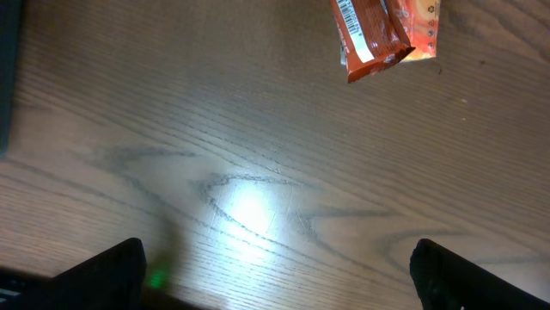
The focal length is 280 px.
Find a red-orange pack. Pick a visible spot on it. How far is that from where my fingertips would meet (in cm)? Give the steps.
Where the fingertips would meet: at (274, 254), depth ≈ 9.5 cm
Red-orange pack: at (376, 46), depth ≈ 20.1 cm
Forward = object depth - fingertip depth = 20.1 - 9.5 = 10.6 cm
Right of the fingertips ≈ 7.3 cm
Down from the fingertips ≈ -11.2 cm
Total distance = sqrt(forward^2 + right^2 + down^2) = sqrt(10.6^2 + 7.3^2 + (-11.2)^2) = 17.1 cm
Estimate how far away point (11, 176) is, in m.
0.282
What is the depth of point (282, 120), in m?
0.267
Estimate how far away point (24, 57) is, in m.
0.247
